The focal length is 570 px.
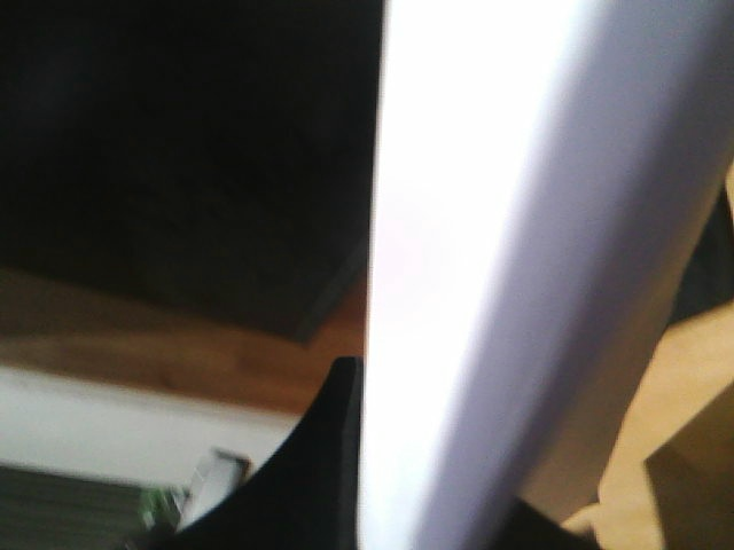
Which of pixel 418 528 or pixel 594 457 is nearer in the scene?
pixel 418 528

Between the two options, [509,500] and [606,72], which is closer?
[606,72]

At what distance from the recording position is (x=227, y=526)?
0.061 m

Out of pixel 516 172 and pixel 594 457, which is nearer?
pixel 516 172

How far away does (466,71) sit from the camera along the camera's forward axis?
4.5 cm

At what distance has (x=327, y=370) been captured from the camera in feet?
2.935

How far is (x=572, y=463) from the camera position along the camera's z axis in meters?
0.108

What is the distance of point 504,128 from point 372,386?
2.60 inches

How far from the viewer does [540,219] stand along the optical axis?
44mm

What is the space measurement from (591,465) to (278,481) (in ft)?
0.291

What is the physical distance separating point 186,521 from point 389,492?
324 millimetres

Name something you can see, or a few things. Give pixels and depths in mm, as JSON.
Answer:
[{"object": "paper", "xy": [492, 275], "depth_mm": 47}]

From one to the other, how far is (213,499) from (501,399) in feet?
1.128

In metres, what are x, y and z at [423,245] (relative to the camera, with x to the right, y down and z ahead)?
(0.005, -0.001, 0.052)

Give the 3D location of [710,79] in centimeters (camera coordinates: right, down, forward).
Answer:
(2.3, -1.2, 3.9)

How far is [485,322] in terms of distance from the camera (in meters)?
0.048

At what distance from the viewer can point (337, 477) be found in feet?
0.243

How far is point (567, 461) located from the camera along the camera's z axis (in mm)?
100
